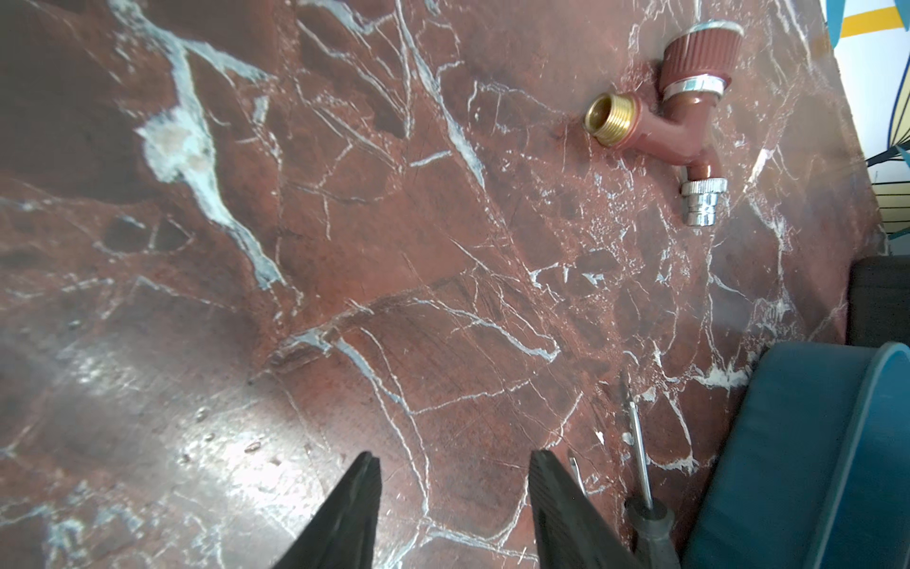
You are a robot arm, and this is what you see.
<question>Which way should you move, and how far in each direction, so you point directly at the brown tap fitting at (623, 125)?
a) left 9.1 cm, then down 8.2 cm
b) right 9.1 cm, then down 8.2 cm
c) right 9.1 cm, then up 8.2 cm
d) left 9.1 cm, then up 8.2 cm</question>
<answer>c</answer>
<question>How much do I need to move up or down, in my own frame, to center the gripper on the screwdriver at (649, 514)?
a) up 12.3 cm
b) down 12.3 cm</question>
<answer>b</answer>
<question>Which way to the screwdriver at (649, 514) from the tool tip, left or right?
a) right
b) left</question>
<answer>a</answer>
<question>With 20 cm more along my pointing direction, would I still be short of the brown tap fitting?
a) Yes
b) No</question>
<answer>b</answer>
<question>How far is the screwdriver at (649, 514) in front of your fingers, counting only the direction they point?
a) 5.4 cm
b) 9.5 cm
c) 1.7 cm
d) 3.1 cm</question>
<answer>a</answer>
